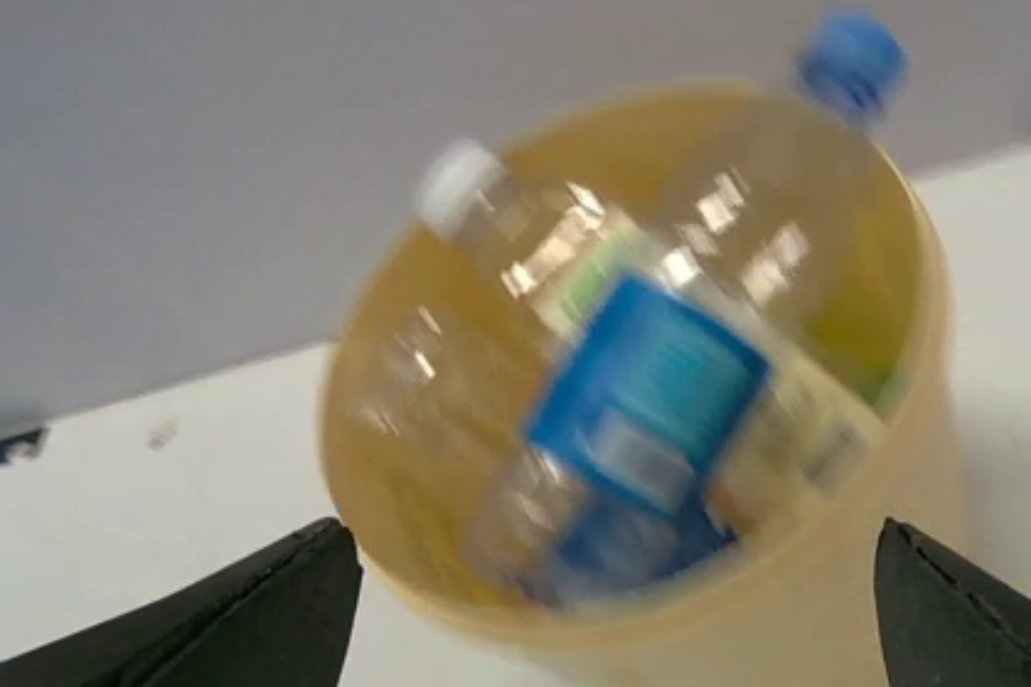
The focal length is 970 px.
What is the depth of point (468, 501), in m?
0.398
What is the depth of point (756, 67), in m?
0.570
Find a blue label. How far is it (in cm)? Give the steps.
Location: (640, 412)
Edges: (595, 484), (702, 313)
Size in the image = √((702 − 595)² + (484 − 313)²) = 202 px
Actual size ≈ 6.2 cm
Distance = focal length × actual size / size in the image = 970 × 6.2 / 202 = 29.8 cm
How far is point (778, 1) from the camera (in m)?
0.534
